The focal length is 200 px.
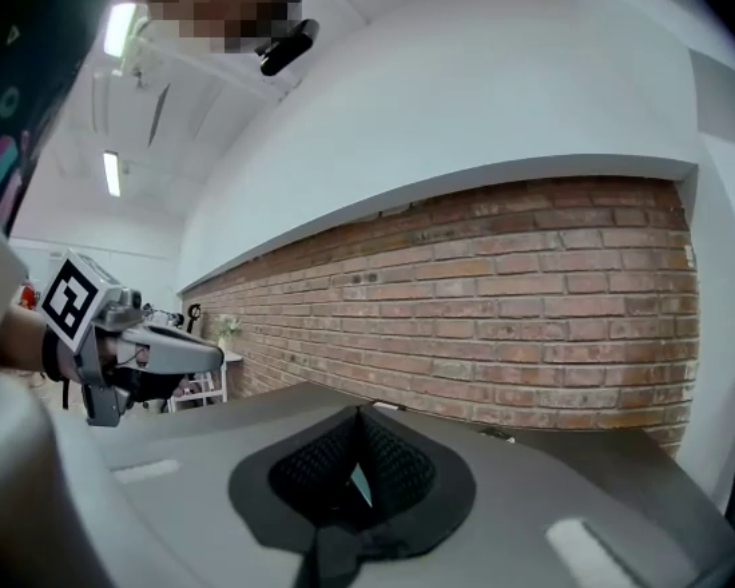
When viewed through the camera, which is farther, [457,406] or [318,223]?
[318,223]

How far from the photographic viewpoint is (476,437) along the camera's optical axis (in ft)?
1.269

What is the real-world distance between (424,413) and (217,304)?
6.581 ft

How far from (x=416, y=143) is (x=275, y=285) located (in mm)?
940

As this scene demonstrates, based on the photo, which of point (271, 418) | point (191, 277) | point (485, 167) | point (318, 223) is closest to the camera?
point (485, 167)

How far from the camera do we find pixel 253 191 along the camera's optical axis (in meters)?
1.137

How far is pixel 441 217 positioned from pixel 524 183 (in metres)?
0.267

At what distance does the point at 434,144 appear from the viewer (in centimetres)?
48.4

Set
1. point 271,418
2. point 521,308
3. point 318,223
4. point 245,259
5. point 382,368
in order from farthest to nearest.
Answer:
point 245,259 → point 318,223 → point 382,368 → point 271,418 → point 521,308

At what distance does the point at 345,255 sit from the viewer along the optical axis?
79.9 centimetres

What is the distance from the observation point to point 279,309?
1.018 m

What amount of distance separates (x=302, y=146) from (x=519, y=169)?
0.939m

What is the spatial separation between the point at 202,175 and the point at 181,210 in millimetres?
1617

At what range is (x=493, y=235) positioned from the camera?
1.666ft

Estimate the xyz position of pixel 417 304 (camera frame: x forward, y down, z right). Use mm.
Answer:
(613, 30, 155)

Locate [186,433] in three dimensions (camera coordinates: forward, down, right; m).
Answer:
(0.338, 0.355, -0.466)

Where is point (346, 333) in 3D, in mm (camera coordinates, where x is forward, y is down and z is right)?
(751, 150, -78)

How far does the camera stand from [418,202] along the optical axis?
644 millimetres

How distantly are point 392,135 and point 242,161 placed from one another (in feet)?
5.283

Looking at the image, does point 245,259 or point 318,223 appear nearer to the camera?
point 318,223

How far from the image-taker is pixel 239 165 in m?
1.464

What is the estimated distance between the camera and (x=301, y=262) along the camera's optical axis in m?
0.955

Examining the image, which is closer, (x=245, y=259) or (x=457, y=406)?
(x=457, y=406)
